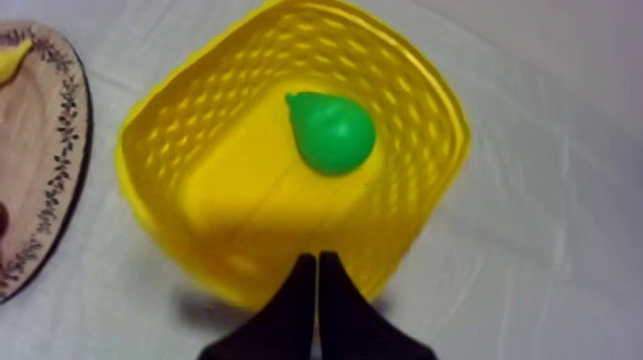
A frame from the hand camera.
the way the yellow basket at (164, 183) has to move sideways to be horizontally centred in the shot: right.
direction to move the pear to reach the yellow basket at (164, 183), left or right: left
